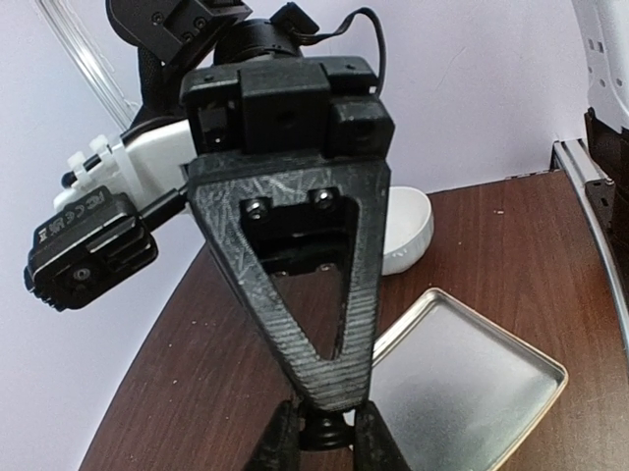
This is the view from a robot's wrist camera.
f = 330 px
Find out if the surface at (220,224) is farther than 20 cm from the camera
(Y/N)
N.
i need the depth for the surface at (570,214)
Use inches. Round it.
About 12 in.
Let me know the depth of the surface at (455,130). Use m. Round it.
About 0.45 m.
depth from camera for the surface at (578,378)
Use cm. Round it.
About 20 cm.
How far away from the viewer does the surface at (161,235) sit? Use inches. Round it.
About 26 in.
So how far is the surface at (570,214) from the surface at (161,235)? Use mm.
About 726 mm.
